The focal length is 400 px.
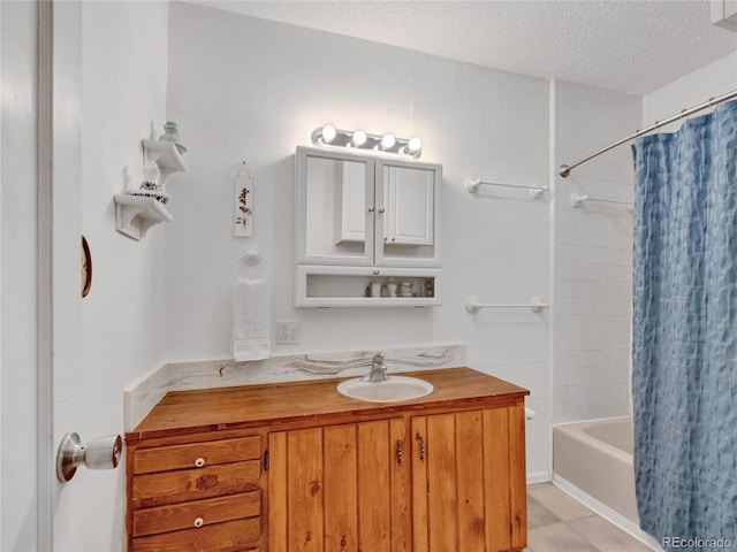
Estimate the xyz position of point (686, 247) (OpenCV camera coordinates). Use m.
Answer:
(1.40, -0.12, 1.76)

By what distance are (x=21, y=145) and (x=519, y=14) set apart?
2.16m

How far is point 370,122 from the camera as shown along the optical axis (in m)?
2.14

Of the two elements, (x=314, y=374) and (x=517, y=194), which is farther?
(x=517, y=194)

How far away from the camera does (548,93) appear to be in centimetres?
251

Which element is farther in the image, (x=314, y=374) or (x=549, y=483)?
(x=549, y=483)

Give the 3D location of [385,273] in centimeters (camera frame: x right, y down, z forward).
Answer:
(8, -1, 203)

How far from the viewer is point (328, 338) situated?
2.04 m

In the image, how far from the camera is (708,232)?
5.59 feet

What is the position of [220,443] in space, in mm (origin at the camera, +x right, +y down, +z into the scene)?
(-514, 581, 1389)

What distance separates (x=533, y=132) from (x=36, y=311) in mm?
2622

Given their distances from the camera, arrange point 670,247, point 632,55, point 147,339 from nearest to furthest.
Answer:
point 147,339 < point 670,247 < point 632,55

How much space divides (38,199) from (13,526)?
0.35m

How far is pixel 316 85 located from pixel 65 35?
166 cm

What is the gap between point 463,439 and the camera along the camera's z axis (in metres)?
1.68

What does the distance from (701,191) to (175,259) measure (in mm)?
2347

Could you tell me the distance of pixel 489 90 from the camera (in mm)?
2383

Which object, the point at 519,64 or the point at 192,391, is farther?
the point at 519,64

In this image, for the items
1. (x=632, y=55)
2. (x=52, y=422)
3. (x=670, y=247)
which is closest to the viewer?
(x=52, y=422)

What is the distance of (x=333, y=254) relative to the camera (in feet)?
6.42

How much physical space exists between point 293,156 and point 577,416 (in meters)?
2.31

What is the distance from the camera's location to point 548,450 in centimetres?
246

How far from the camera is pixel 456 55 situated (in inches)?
89.4
